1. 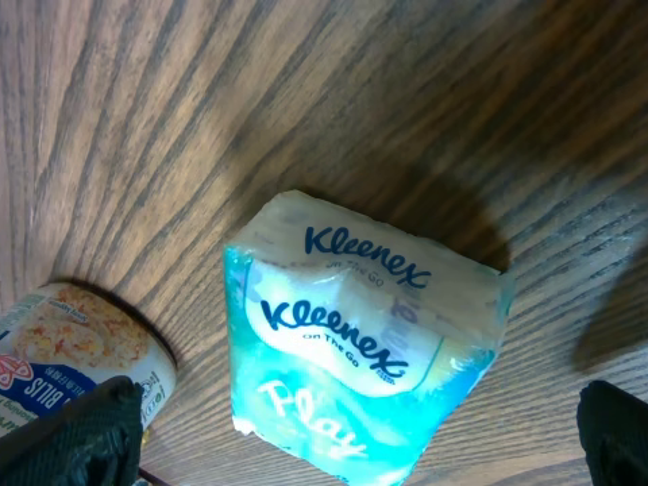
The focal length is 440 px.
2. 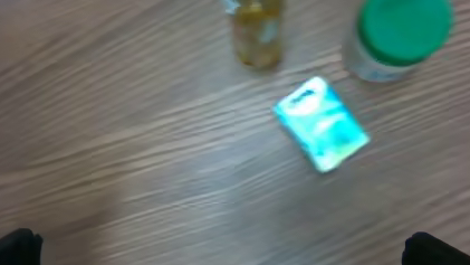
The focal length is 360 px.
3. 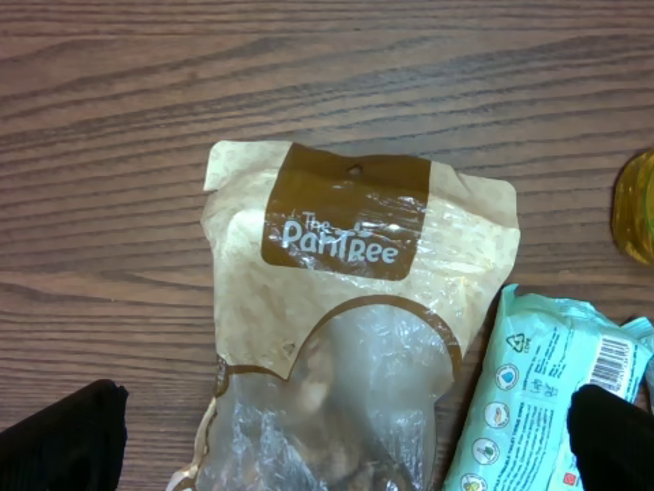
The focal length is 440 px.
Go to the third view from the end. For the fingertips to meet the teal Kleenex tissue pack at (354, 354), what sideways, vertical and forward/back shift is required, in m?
Left by 0.003 metres, up by 0.018 metres, back by 0.007 metres.
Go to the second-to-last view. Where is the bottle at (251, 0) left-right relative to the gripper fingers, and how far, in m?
Right by 0.011 metres.
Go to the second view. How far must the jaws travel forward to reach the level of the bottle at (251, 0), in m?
Approx. 0.164 metres.
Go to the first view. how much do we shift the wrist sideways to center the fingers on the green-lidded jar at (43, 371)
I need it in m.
Left by 0.102 metres.
